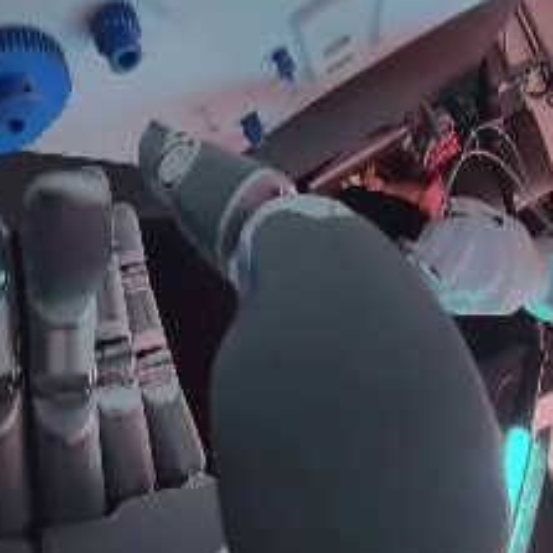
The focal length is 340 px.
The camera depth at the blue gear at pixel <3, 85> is 9.8 cm.
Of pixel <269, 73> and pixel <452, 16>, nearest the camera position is pixel <269, 73>.
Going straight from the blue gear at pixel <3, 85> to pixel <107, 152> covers 13.2 cm.
